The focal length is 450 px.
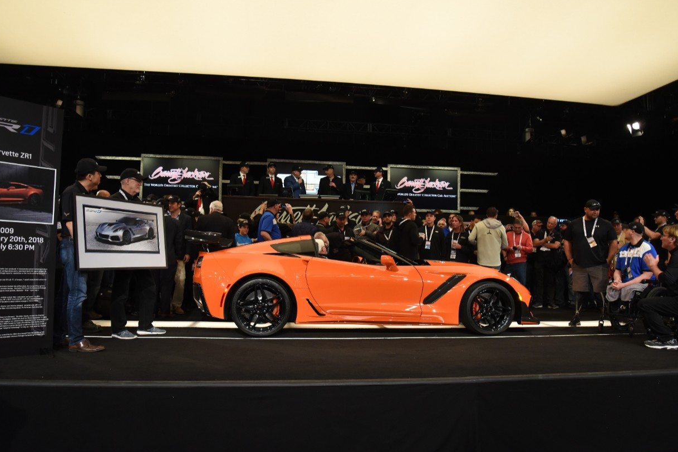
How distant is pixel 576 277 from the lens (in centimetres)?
594

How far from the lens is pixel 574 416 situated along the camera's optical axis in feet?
8.06

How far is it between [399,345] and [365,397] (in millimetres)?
2259

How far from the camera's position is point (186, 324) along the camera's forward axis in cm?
555

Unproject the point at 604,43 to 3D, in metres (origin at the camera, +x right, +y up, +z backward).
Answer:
(4.83, 3.31, -8.15)

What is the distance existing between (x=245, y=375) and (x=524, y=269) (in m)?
5.31

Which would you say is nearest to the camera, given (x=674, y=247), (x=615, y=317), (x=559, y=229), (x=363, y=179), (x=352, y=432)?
(x=352, y=432)

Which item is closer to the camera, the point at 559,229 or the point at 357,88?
the point at 559,229

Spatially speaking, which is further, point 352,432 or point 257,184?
point 257,184

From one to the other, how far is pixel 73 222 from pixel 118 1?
4990 mm

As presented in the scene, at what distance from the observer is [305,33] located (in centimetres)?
817

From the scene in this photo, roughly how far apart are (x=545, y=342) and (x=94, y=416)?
4.24 meters

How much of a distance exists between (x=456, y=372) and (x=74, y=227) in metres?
3.35

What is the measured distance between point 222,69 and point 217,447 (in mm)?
9201

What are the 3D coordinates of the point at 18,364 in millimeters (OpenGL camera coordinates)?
(-2460, -1060, -3458)

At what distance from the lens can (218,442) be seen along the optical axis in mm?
2196

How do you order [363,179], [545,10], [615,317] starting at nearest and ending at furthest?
[615,317] → [545,10] → [363,179]

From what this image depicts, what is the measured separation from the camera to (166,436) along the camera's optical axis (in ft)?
7.14

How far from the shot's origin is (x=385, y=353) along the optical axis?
4091 mm

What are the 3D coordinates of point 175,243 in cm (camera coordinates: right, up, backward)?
(-223, -24, -612)

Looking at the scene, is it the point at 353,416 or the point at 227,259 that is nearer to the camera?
the point at 353,416

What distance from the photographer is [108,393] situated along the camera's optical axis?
7.12 ft

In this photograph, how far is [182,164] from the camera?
1345 cm
